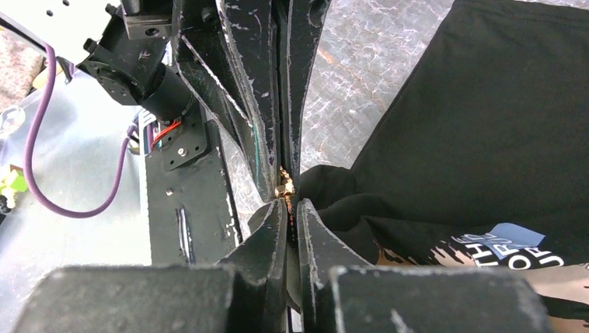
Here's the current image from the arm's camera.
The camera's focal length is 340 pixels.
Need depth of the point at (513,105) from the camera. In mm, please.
292 mm.
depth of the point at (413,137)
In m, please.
0.318 m.
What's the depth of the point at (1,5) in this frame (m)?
0.299 m.
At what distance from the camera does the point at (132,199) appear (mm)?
449 mm.
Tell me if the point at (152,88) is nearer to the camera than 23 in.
Yes.
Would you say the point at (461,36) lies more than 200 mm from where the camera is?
Yes.
